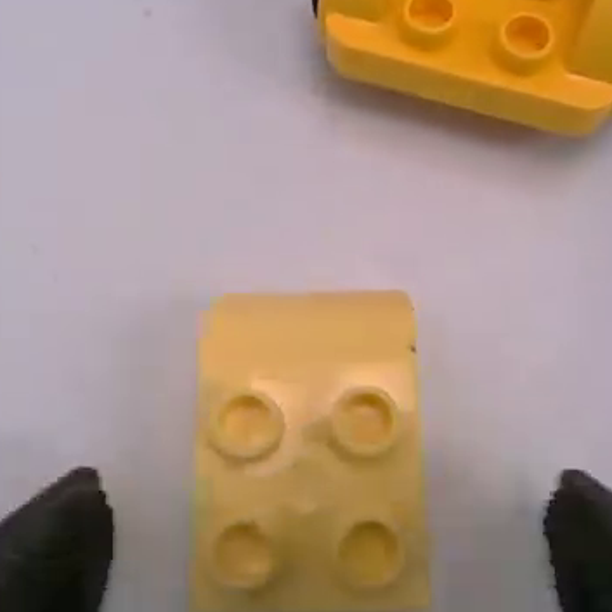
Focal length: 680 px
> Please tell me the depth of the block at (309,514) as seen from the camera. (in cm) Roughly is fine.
Approximately 9 centimetres
